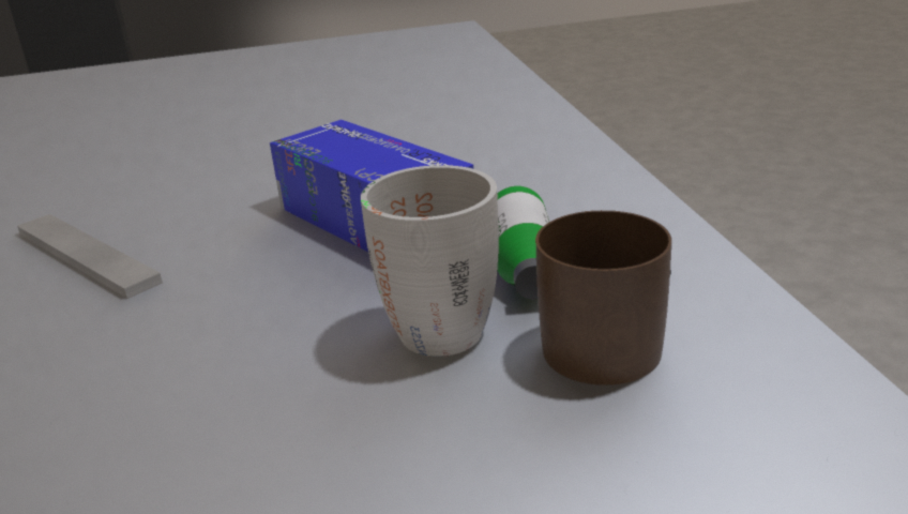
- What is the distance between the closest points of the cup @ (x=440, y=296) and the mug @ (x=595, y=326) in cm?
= 3.0
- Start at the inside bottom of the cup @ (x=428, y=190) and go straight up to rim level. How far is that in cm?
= 11.8
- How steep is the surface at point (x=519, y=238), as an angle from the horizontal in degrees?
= 32
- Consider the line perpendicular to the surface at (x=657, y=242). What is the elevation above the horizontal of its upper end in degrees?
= 0
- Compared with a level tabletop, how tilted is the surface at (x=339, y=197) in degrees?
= 90
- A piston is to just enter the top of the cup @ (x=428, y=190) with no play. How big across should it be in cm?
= 8.8
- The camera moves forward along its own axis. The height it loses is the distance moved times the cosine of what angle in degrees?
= 62
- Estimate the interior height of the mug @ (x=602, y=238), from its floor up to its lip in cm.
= 8.9
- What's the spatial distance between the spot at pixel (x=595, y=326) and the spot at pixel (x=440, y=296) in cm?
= 10.9
